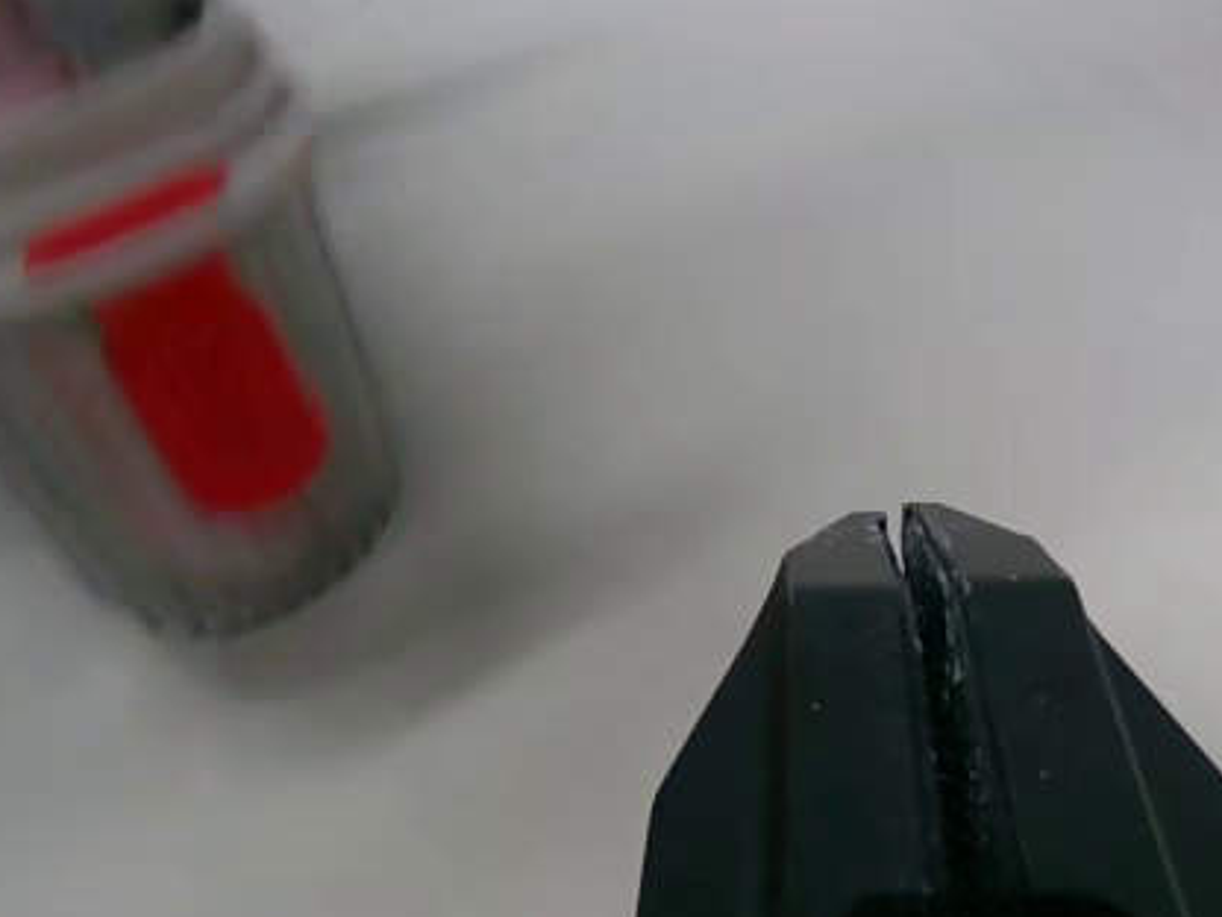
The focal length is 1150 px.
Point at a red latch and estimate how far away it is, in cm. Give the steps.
Pixel: (210, 377)
Edges: (146, 430), (286, 345)
Size in pixels = √((286 - 146)² + (430 - 345)²) = 164 px
Physical size ≈ 1.7 cm
Distance = focal length × physical size / size in pixels = 1150 × 1.7 / 164 = 11.9 cm
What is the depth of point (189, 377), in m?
0.123
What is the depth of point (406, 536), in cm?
17.0
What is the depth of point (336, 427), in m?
0.151
